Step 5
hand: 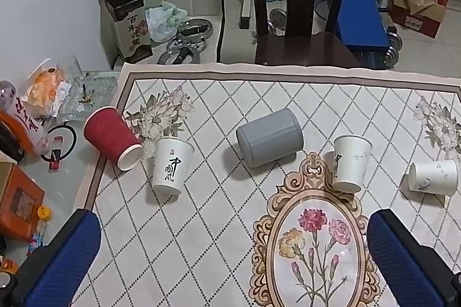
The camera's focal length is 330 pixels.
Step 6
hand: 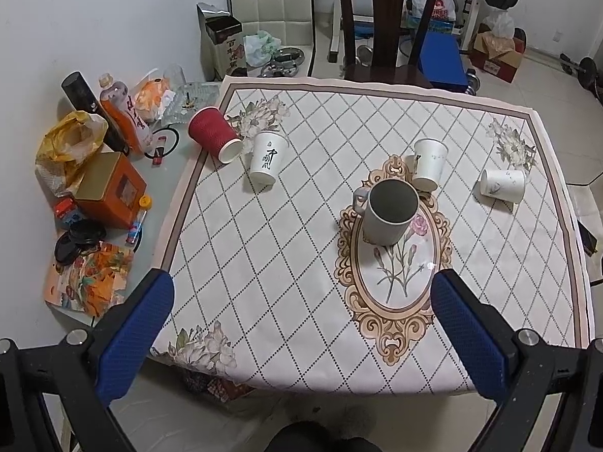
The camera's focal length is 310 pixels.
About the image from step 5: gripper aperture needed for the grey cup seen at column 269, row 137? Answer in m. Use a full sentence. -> In reality, the grey cup seen at column 269, row 137 is 0.114 m wide.
